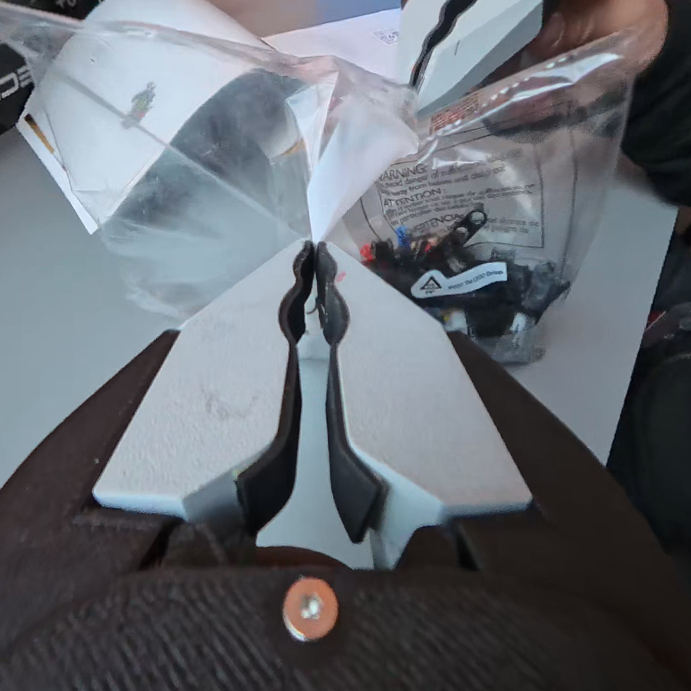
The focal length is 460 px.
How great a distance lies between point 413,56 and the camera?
6.70 inches

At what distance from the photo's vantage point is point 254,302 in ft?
0.333

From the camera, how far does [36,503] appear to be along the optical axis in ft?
0.212

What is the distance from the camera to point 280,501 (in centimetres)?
8.0

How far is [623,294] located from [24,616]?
0.311 metres

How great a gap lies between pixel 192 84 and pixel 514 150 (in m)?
0.093

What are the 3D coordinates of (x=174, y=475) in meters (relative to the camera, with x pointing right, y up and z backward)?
(-0.025, -0.019, -0.069)

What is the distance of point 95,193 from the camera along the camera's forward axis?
0.222 meters

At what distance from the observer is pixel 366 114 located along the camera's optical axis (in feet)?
0.432

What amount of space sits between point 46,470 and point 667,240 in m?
0.363

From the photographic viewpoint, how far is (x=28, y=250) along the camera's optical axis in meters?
0.272

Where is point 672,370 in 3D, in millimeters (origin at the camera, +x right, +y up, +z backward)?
(166, -10, -251)

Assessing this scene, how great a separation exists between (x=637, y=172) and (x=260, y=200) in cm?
34.3

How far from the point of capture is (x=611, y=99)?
126mm

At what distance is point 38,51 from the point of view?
0.208 m

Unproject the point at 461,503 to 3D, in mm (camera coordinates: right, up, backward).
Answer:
(16, -21, -69)

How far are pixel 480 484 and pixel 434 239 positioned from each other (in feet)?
0.331
